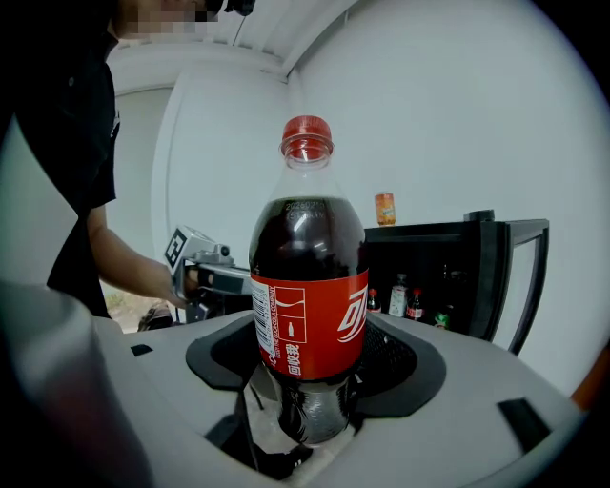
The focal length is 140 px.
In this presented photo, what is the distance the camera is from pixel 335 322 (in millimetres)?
57

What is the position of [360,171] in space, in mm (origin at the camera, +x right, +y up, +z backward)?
(287, 384, -702)

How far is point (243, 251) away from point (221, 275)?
0.76 meters

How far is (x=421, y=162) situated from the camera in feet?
1.48

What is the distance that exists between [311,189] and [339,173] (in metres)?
0.87

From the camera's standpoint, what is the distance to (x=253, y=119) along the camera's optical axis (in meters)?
0.88

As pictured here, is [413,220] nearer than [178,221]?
Yes

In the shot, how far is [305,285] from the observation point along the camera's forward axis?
55mm

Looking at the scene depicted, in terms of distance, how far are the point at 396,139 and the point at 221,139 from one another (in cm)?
104.2

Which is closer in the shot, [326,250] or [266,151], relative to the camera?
[326,250]

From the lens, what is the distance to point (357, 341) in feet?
0.21

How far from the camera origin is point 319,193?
67mm

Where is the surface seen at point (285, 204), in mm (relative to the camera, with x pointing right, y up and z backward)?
(-10, 18, -66)

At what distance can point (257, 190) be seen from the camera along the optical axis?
914 mm

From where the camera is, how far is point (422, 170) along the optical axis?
45.5 centimetres

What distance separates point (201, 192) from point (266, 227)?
3.111 ft

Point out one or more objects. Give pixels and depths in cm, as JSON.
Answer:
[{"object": "glossy bottle", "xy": [307, 287], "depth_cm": 5.5}]
